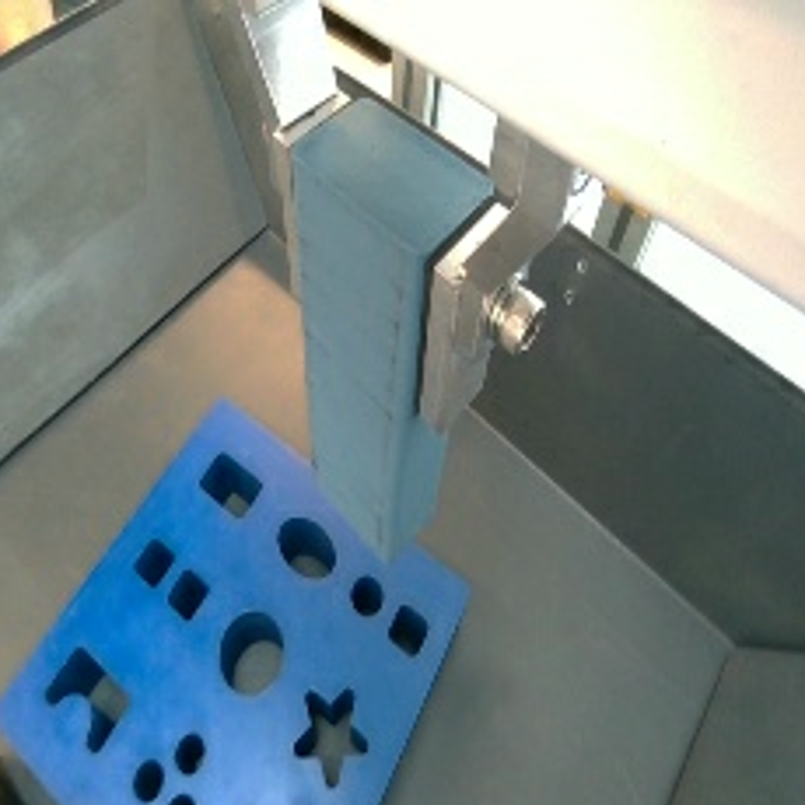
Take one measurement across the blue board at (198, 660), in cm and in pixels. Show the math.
Actual span ≈ 22.7 cm
Edges: (90, 581), (384, 796)
Apparent span = sqrt((384 - 90)^2 + (796 - 581)^2) = 364 px
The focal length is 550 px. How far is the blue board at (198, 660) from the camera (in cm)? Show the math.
Depth = focal length * actual span / apparent span = 550 * 22.7 / 364 = 34.3 cm
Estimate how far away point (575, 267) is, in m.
0.391
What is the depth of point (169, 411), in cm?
50.2
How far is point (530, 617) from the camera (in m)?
0.422
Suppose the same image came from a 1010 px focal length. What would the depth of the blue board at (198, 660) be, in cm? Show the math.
Depth = focal length * actual span / apparent span = 1010 * 22.7 / 364 = 63.0 cm
